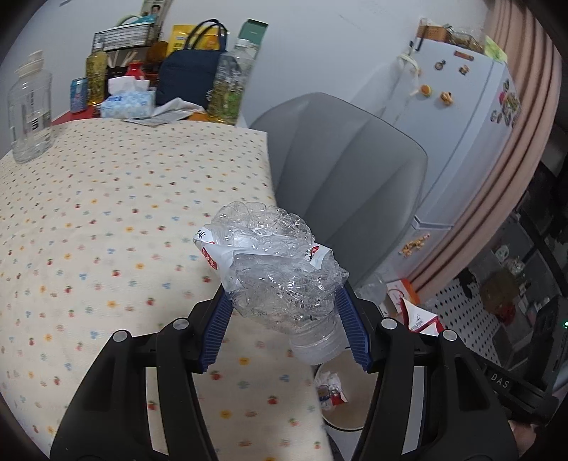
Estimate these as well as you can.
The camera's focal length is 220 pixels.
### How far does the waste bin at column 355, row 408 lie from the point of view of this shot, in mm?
473mm.

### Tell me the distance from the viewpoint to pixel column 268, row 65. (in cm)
73.9cm.

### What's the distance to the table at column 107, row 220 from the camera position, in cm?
18.6cm.

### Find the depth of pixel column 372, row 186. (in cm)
44.2cm.

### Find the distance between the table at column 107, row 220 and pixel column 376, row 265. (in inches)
17.4in.

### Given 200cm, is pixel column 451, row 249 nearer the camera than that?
Yes.

